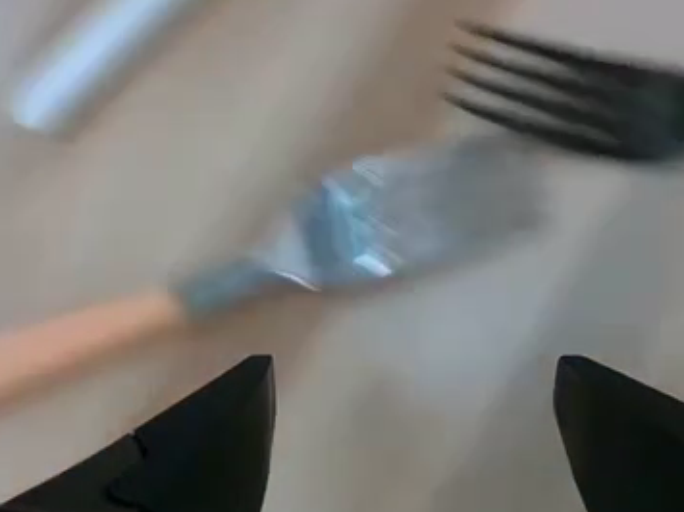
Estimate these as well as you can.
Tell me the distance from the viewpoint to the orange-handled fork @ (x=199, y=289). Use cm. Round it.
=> About 16 cm.
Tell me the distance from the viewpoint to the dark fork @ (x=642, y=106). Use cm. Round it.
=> About 13 cm.
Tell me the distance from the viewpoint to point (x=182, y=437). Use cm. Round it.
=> About 7 cm.
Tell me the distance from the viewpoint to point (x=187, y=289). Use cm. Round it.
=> About 16 cm.
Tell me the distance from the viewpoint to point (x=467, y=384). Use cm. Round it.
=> About 14 cm.
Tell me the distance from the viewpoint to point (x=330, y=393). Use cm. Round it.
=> About 14 cm.
